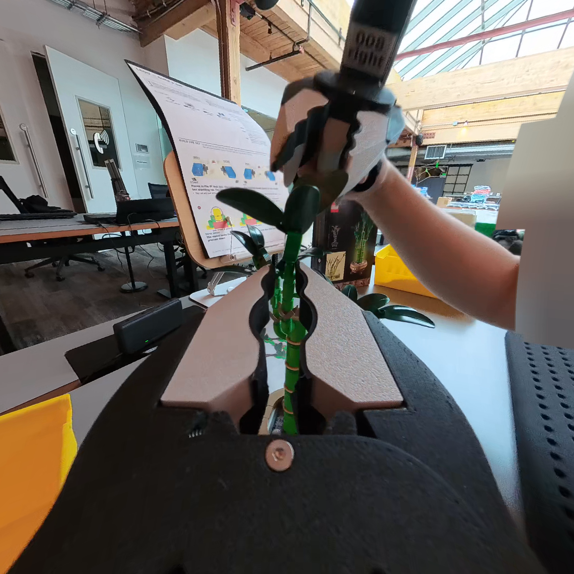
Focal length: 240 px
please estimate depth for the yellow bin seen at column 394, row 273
0.732m.
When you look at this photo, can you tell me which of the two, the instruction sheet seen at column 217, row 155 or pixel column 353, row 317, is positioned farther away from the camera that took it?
The instruction sheet seen at column 217, row 155.
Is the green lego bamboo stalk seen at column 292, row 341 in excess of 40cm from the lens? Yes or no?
No.
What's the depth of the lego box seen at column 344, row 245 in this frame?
0.677m.
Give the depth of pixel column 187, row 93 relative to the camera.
0.541m.
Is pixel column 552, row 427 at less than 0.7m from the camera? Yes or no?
Yes.
